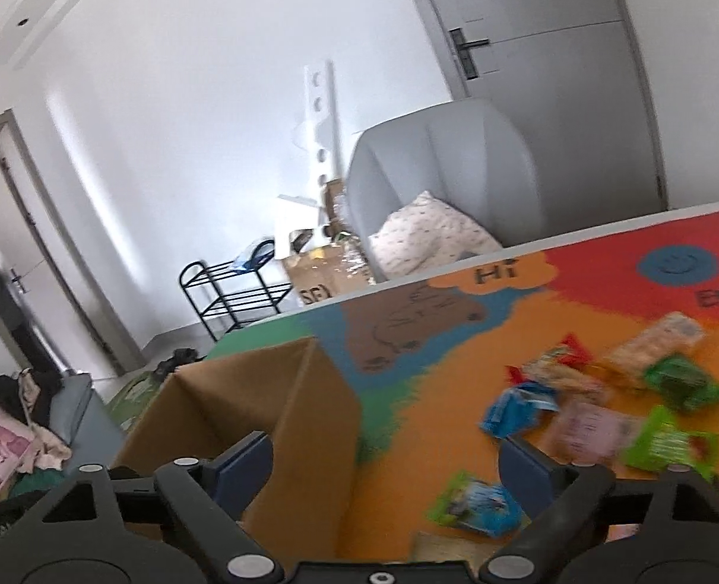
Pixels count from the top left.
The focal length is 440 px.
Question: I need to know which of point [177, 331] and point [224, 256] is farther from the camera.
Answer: point [177, 331]

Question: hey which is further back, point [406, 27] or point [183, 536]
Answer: point [406, 27]

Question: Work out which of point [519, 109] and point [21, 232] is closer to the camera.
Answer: point [519, 109]

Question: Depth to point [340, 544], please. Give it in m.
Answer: 0.28

